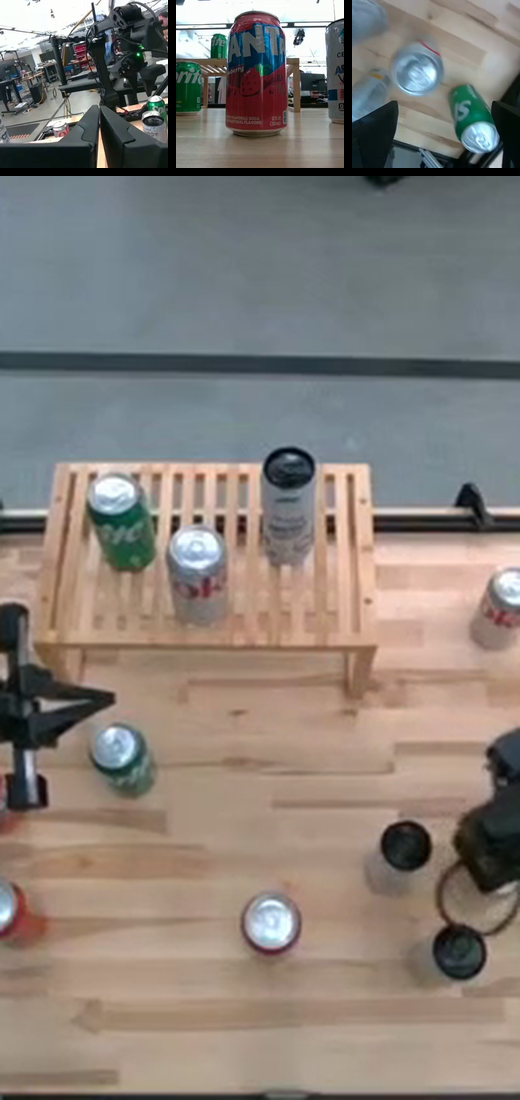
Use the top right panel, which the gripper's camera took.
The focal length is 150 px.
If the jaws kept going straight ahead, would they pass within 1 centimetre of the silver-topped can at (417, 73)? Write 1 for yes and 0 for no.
0
